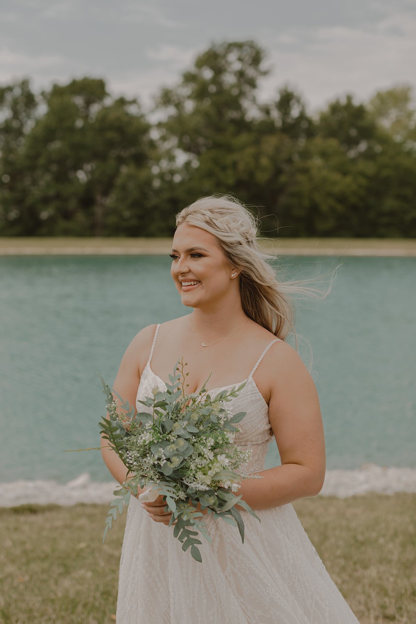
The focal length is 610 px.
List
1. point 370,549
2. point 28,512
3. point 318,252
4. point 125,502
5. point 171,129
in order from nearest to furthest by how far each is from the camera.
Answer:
point 125,502
point 370,549
point 28,512
point 318,252
point 171,129

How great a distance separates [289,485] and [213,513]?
0.36m

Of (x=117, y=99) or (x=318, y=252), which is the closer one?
(x=318, y=252)

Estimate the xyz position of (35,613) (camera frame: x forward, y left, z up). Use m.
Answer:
(3.79, 1.07, -1.87)

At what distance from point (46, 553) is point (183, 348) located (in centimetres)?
319

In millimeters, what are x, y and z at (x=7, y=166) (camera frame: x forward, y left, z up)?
(52765, 17312, 12536)

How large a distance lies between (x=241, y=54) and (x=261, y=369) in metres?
54.0

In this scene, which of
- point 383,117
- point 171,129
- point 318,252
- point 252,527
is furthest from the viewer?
point 383,117

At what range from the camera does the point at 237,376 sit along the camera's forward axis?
2293 millimetres

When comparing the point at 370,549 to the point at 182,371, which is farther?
the point at 370,549

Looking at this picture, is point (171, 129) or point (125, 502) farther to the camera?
point (171, 129)

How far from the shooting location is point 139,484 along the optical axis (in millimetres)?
1858

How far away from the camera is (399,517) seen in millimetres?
5705

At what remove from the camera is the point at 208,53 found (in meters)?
51.0

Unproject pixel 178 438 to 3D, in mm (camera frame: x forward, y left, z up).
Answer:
(1869, 89, -386)

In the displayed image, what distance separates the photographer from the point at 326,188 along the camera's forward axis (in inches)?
2001

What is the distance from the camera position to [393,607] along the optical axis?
3831mm

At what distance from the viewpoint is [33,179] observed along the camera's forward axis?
175 feet

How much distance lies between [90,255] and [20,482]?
3408 centimetres

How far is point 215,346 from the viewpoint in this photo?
245cm

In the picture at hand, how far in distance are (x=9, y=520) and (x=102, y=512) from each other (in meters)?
0.93

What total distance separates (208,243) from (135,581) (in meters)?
1.33

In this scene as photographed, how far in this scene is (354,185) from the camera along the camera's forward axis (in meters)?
51.6
